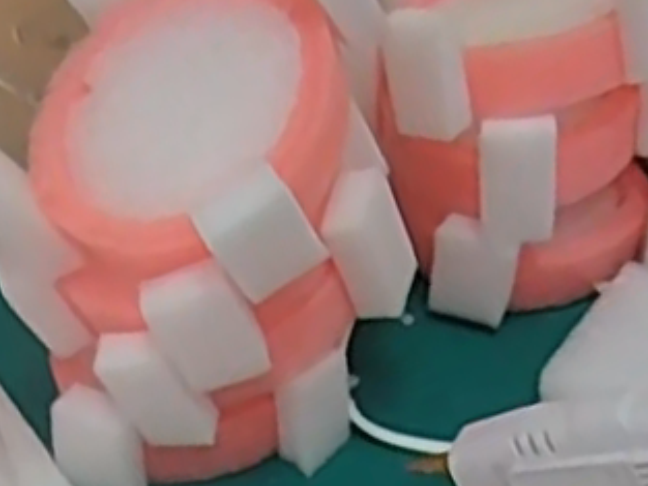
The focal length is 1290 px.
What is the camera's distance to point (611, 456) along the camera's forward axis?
1.162ft

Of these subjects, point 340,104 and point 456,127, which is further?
point 456,127

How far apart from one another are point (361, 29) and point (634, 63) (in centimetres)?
10.9

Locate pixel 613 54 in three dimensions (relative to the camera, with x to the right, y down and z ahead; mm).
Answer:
(98, -64, 447)

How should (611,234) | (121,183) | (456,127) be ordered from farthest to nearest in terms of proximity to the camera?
(611,234) → (456,127) → (121,183)

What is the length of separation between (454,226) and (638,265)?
0.077 meters

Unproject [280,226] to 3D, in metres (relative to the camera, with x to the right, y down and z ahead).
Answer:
(-0.012, -0.005, 0.361)

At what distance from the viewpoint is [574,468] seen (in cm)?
36.3

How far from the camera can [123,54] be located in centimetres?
41.2

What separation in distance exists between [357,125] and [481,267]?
9.9 centimetres

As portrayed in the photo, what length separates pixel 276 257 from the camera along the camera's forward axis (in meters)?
0.369

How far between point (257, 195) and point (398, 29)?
0.400 feet

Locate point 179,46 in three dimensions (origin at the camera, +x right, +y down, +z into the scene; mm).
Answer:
(-46, -62, 405)

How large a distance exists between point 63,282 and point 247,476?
9.9 centimetres

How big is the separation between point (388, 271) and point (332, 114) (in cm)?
6.1

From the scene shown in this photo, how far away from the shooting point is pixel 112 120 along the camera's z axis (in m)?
0.403

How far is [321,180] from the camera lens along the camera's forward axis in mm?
398

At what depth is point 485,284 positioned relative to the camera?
49.2cm

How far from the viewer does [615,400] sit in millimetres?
358

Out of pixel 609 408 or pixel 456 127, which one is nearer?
pixel 609 408

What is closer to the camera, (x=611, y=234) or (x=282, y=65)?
(x=282, y=65)

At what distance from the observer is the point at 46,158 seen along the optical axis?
405mm

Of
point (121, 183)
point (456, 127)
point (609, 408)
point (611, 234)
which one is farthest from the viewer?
point (611, 234)
